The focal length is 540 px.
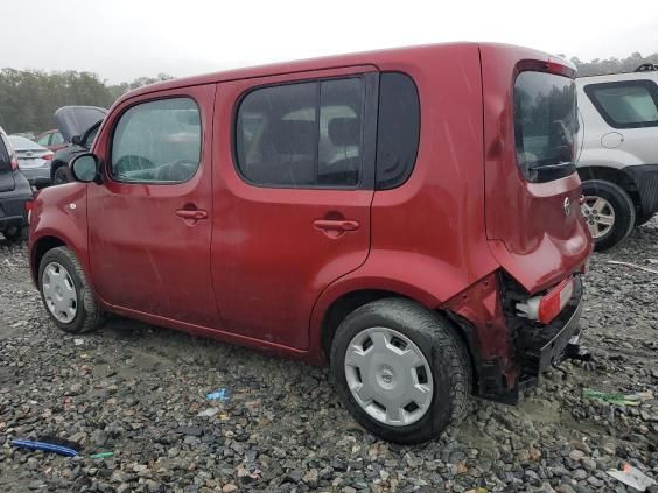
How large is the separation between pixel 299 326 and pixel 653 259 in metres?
4.67

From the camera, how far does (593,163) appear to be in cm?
606

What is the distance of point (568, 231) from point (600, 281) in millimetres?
2723

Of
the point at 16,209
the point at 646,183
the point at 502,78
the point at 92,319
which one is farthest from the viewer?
the point at 16,209

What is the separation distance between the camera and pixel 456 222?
2.36 m

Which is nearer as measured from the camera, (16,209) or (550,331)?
(550,331)

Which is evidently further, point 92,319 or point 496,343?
point 92,319

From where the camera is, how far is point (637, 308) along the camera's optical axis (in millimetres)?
4454

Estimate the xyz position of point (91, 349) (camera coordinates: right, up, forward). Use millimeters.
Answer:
(-1767, -764, 3987)

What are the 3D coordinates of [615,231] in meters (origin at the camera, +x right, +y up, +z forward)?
(3.17, 0.17, 6.06)

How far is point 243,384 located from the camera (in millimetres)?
3369

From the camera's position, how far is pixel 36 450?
8.94ft

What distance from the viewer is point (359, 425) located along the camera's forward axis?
2.87m

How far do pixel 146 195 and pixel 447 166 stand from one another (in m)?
1.95

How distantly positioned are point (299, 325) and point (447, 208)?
3.41ft

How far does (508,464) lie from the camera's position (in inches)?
99.8

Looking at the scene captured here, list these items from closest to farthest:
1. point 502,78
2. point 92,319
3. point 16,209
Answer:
point 502,78 → point 92,319 → point 16,209

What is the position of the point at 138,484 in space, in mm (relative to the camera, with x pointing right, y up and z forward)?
(-875, -1092, 2452)

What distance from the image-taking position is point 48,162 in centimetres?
1159

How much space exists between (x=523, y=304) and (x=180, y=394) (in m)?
2.07

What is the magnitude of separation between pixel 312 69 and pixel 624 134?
4.59m

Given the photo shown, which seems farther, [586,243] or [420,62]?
[586,243]

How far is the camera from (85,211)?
12.5 feet
